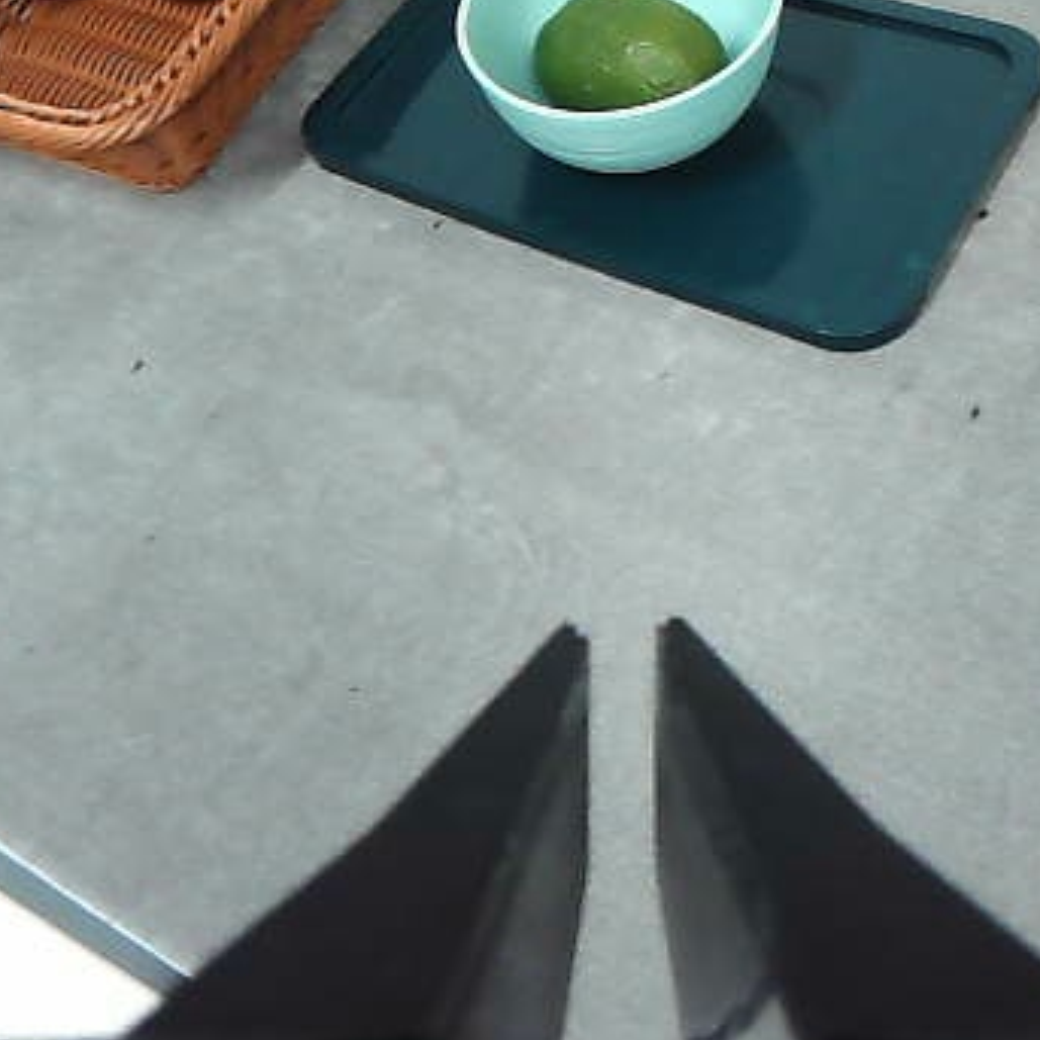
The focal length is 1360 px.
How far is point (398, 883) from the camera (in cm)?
8.0
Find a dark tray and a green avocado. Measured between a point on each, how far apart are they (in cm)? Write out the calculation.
Dark tray: pixel (817, 222), depth ≈ 48.9 cm
Green avocado: pixel (623, 43), depth ≈ 49.0 cm
Offset across the image ≈ 9.5 cm
Depth offset = 49.0 - 48.9 = 0.1 cm
Total distance = √(offset across the image² + depth offset²) = √(9.5² + 0.1²) = 9.5 cm
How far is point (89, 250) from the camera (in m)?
0.55
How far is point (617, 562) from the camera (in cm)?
42.5
